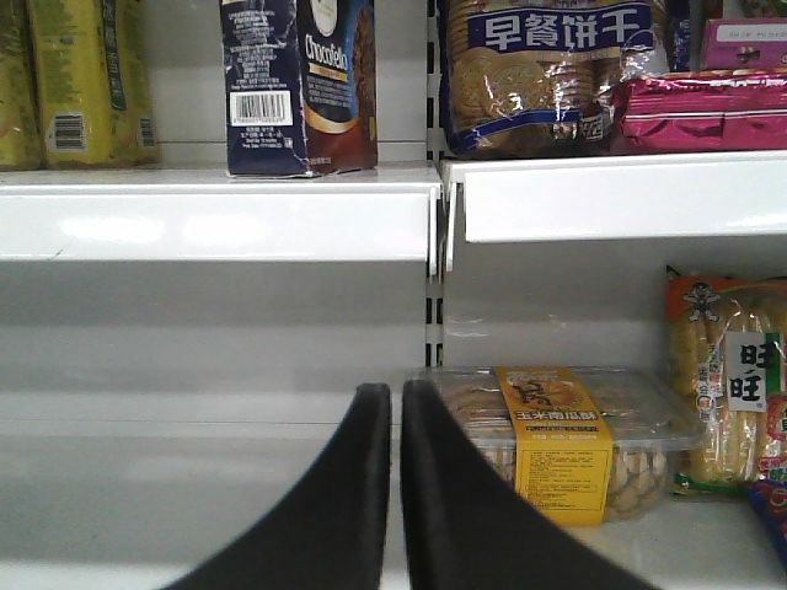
Measure the yellow label for me, longest side. 15.0 centimetres
How far away does the yellow label sit from the point where this was shot? 46.4 centimetres
will need to grip the yellow label, how wide is it 7.3 centimetres
